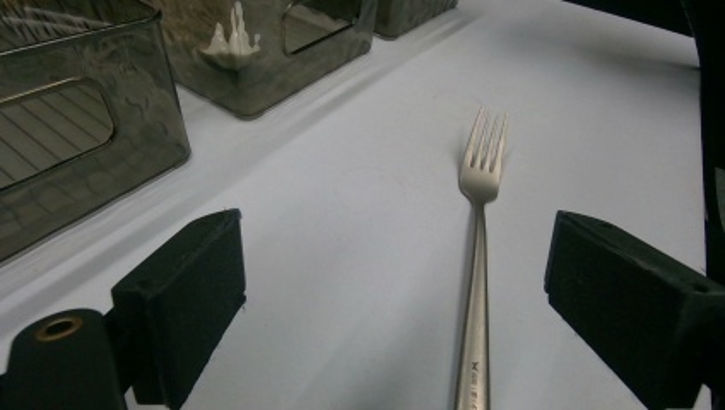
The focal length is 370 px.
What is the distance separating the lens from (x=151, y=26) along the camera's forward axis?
15.2 centimetres

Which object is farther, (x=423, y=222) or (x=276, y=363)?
(x=423, y=222)

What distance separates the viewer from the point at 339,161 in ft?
0.728

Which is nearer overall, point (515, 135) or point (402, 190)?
point (402, 190)

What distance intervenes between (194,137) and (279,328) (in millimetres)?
133

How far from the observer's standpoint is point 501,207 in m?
0.213

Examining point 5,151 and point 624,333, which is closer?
point 624,333

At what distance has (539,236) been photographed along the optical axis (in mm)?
200

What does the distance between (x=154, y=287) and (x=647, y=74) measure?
45.9 centimetres

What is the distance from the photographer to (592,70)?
355mm

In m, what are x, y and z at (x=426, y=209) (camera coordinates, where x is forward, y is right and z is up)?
(0.204, 0.035, -0.002)

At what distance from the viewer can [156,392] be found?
0.217 ft

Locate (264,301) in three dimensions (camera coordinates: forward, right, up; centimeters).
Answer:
(15.6, -4.1, -4.0)

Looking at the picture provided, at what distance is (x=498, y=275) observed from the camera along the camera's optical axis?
0.590 feet

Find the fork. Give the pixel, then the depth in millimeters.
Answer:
[477,257], 184 millimeters

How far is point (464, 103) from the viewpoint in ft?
0.936

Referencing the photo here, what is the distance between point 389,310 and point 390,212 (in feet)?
0.187

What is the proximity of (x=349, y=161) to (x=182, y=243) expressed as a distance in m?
0.152
